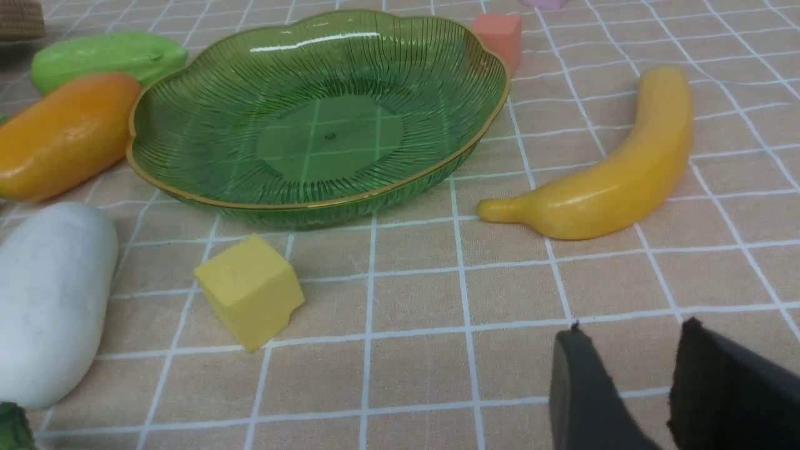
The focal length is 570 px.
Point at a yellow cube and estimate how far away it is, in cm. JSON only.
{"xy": [248, 282], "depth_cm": 25.7}
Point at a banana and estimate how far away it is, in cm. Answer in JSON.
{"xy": [590, 204], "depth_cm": 28.8}
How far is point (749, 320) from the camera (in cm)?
25.6
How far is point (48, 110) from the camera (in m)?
0.36
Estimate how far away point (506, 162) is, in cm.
36.2
